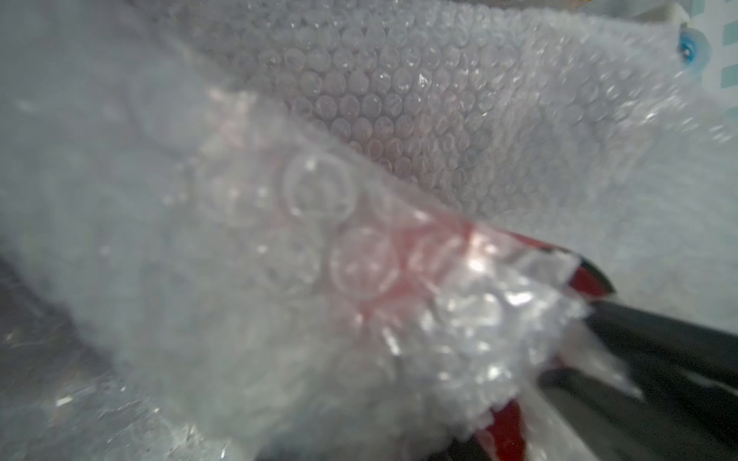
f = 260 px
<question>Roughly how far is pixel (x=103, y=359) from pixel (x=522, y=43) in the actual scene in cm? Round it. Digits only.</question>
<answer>23</answer>
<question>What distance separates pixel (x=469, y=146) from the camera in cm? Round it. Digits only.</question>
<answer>14</answer>
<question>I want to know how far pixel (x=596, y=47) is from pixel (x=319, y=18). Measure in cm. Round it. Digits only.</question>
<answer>15</answer>
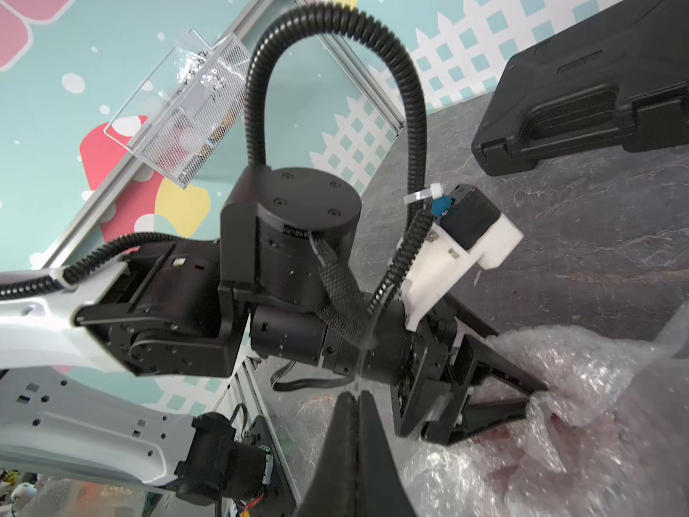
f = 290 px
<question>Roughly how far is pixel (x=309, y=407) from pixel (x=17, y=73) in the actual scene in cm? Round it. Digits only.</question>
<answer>70</answer>
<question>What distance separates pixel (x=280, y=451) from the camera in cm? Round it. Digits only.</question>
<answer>49</answer>
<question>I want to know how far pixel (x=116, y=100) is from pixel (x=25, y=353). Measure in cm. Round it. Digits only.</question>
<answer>52</answer>
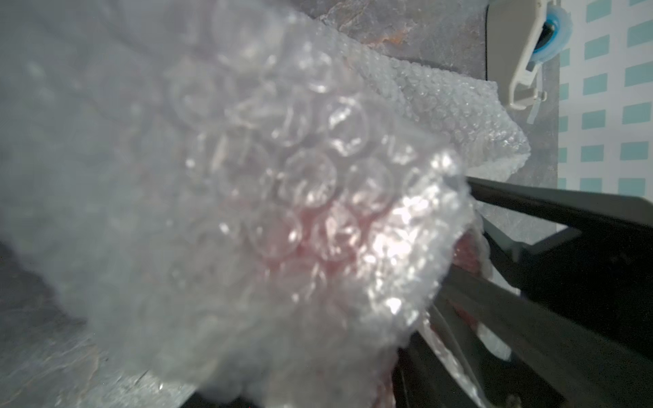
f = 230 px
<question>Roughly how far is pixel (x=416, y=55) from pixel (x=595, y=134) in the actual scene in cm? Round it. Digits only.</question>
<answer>50</answer>
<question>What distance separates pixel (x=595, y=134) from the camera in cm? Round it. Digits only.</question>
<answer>44</answer>
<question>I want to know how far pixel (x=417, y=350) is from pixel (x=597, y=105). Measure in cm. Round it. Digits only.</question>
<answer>64</answer>
